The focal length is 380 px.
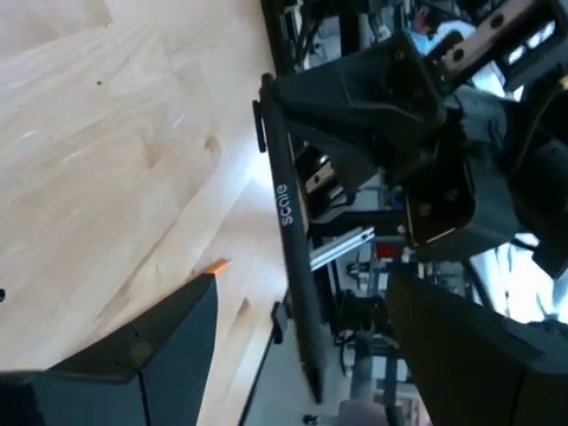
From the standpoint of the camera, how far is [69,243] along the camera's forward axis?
0.202 metres

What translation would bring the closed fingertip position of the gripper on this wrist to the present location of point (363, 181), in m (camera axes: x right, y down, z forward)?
(0.043, -0.039, 0.121)

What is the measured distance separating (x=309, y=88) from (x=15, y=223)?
0.153m

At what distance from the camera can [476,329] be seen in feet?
0.229

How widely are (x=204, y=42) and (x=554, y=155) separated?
277mm

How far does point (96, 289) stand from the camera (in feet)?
0.719

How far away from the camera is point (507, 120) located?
21.2 cm

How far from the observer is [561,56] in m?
0.161

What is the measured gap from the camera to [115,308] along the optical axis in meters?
0.233

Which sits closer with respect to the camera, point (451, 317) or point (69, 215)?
point (451, 317)

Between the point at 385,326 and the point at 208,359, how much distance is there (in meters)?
0.702

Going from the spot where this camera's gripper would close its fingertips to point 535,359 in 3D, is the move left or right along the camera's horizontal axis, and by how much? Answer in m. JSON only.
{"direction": "right", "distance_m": 0.034}

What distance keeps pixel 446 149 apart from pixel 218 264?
225mm

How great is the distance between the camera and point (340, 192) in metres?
0.271

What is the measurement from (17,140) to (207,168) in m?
0.175

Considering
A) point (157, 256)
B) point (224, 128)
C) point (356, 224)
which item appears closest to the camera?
point (157, 256)

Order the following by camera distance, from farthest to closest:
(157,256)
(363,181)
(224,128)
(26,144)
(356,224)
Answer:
(356,224), (224,128), (157,256), (363,181), (26,144)

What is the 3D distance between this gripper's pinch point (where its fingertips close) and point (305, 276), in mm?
32

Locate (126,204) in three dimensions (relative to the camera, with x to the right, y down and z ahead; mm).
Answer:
(-103, -6, 244)

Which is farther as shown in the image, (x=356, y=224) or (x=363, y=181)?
(x=356, y=224)

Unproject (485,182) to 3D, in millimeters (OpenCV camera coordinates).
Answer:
(103, -15, 200)

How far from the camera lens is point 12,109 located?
0.173 m

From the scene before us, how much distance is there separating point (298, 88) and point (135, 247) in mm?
151

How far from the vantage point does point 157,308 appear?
0.080m

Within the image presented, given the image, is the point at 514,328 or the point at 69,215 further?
the point at 69,215

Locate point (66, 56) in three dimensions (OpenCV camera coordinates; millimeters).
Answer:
(-118, -85, 202)

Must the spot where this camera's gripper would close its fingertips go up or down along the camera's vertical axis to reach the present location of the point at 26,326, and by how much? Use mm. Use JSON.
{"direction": "down", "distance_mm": 35}
